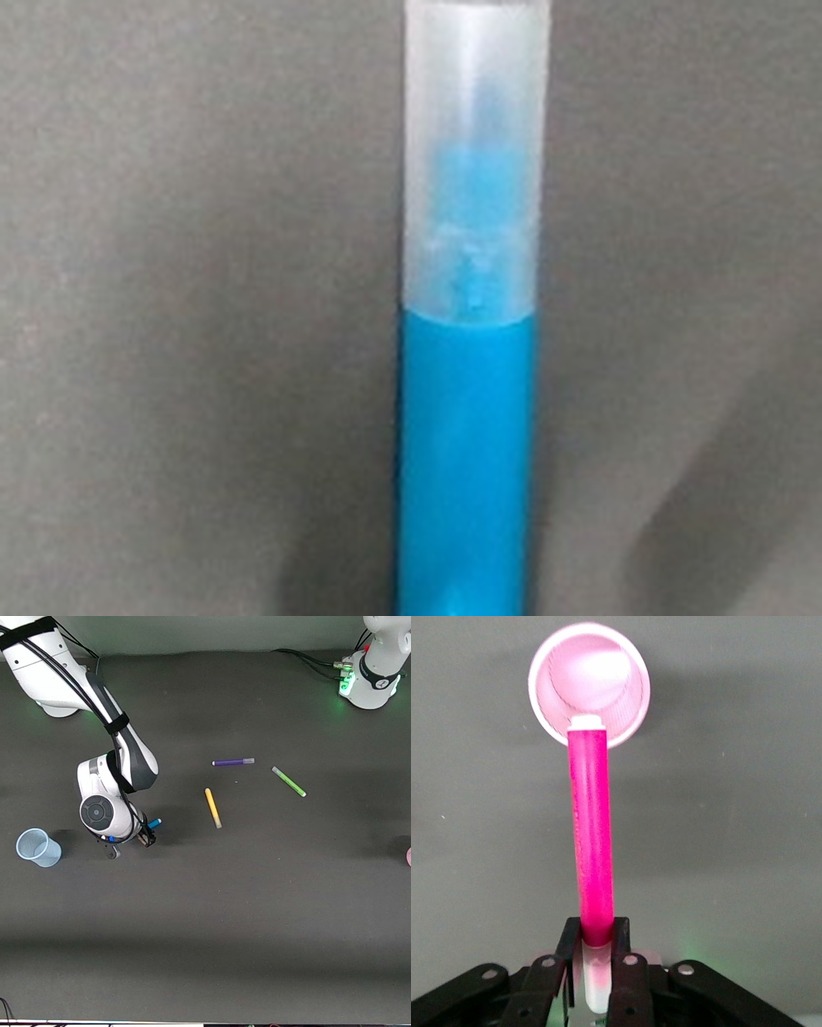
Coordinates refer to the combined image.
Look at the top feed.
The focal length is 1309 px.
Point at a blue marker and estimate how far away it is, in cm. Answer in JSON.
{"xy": [473, 553], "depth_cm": 15.5}
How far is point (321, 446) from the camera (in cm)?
16.1
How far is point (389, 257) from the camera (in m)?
0.155
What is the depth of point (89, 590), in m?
0.162
